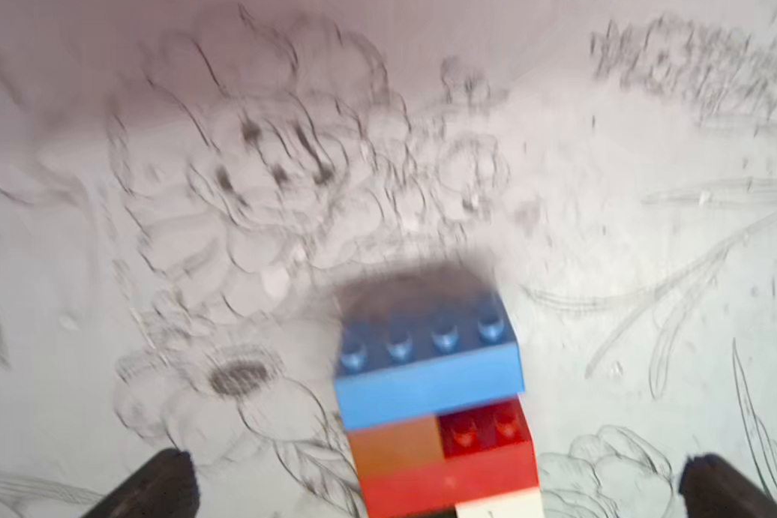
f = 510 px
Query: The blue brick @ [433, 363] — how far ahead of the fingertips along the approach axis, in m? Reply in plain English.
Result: Along the gripper's pointing direction, the blue brick @ [433, 363] lies ahead of the fingertips by 0.065 m.
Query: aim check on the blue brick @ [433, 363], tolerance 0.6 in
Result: no
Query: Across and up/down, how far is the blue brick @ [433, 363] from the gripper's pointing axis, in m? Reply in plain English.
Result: Aligning the claw with the blue brick @ [433, 363] in the gripper's own frame takes 0.004 m to the left and 0.034 m down.
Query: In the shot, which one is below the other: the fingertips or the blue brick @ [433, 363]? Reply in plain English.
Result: The fingertips appear below the blue brick @ [433, 363] in the shot.
